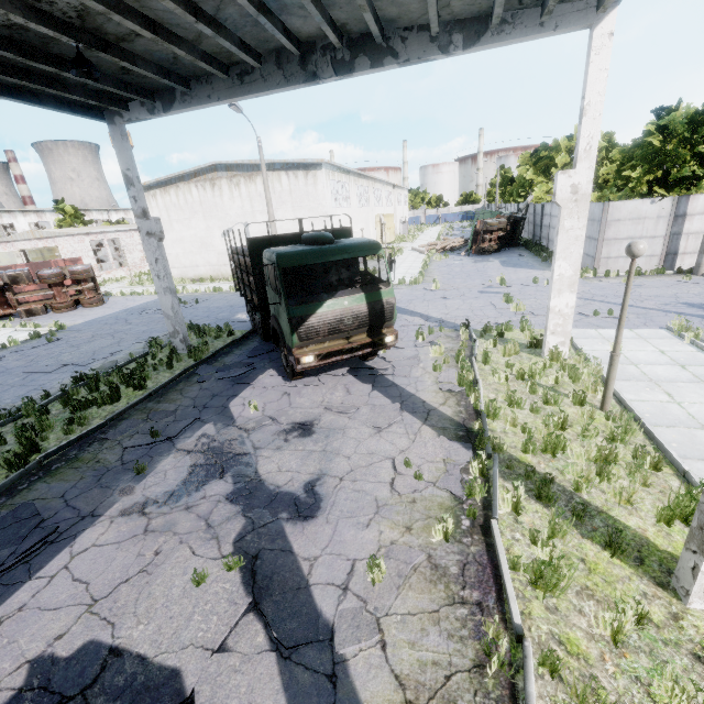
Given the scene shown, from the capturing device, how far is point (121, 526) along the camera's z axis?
5719 mm

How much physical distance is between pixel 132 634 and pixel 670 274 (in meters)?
24.7

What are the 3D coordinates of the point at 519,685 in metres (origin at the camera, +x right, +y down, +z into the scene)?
(1.62, 3.22, 3.40)

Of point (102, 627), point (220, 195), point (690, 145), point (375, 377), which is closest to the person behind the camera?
point (102, 627)

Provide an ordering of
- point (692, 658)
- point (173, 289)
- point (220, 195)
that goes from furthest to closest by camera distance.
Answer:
point (220, 195) > point (173, 289) > point (692, 658)

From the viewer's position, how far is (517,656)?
3619 millimetres

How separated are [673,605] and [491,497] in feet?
7.27

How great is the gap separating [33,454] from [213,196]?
83.4 feet

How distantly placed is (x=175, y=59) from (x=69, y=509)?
33.9 ft

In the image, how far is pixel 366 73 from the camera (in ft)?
28.9

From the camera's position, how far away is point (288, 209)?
2705 centimetres

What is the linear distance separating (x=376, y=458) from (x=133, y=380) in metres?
8.89

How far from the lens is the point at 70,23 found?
6.78m

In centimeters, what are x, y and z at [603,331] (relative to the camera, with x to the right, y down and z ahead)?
(833, -67, 1166)

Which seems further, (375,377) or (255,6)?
(375,377)

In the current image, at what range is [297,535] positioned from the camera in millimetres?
5250

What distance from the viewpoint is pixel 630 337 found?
1103 centimetres

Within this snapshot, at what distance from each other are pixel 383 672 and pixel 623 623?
253cm

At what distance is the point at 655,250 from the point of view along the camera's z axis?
1841 cm

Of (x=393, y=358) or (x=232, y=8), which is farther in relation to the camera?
(x=393, y=358)

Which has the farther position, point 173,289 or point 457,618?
point 173,289

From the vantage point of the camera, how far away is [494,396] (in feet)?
27.7

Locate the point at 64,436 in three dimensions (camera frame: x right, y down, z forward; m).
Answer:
(-6.98, 2.04, 8.54)
